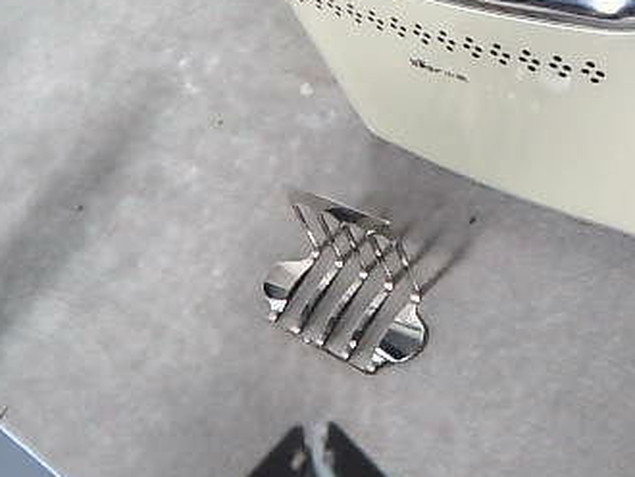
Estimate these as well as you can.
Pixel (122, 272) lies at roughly 595 mm from the camera.
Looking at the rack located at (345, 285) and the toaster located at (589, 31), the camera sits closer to the toaster.
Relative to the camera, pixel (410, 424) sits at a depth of 451 mm.
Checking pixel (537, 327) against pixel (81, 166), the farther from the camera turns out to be pixel (81, 166).
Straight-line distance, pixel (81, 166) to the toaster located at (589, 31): 452 mm.
